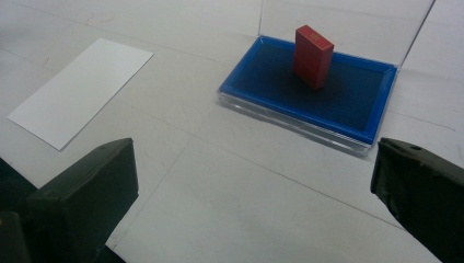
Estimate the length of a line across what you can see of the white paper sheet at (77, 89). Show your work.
Physical span ≈ 14.6 cm
Edge pixels: (34, 133), (122, 45)
Apparent span = √((122 - 34)² + (133 - 45)²) = 124 px
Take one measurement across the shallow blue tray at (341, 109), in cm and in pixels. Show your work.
Physical span ≈ 13.2 cm
Edge pixels: (239, 61), (384, 110)
Apparent span = √((384 - 239)² + (110 - 61)²) = 153 px
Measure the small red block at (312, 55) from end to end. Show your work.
Physical span ≈ 4.3 cm
Edge pixels: (310, 85), (315, 32)
Apparent span = √((315 - 310)² + (85 - 32)²) = 53 px
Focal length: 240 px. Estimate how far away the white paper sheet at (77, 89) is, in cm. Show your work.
Depth = focal length × physical span / apparent span = 240 × 14.6 / 124 = 28.3 cm
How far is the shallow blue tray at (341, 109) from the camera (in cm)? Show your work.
Depth = focal length × physical span / apparent span = 240 × 13.2 / 153 = 20.7 cm
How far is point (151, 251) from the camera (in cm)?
16.8
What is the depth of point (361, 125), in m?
0.180
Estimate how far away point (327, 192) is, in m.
0.171
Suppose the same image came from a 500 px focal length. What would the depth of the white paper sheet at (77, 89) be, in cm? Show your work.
Depth = focal length × physical span / apparent span = 500 × 14.6 / 124 = 58.9 cm
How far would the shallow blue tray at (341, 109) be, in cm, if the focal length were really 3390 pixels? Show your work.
Depth = focal length × physical span / apparent span = 3390 × 13.2 / 153 = 292.5 cm
